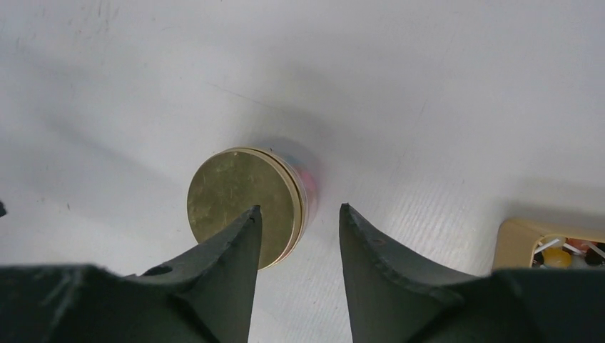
1. how far the round gold lid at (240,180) from gripper fingers
Options: 49 millimeters | 69 millimeters
69 millimeters
